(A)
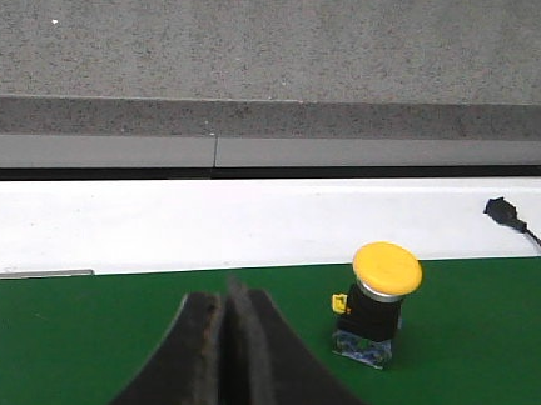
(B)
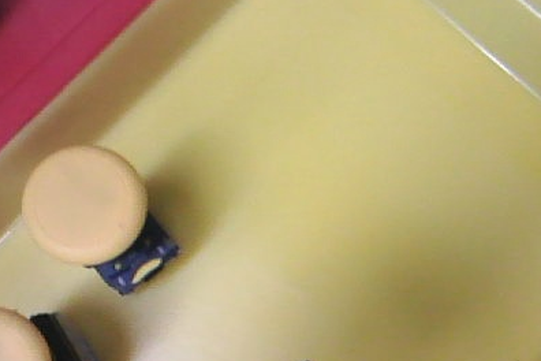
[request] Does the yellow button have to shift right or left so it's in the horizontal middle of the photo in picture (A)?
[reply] left
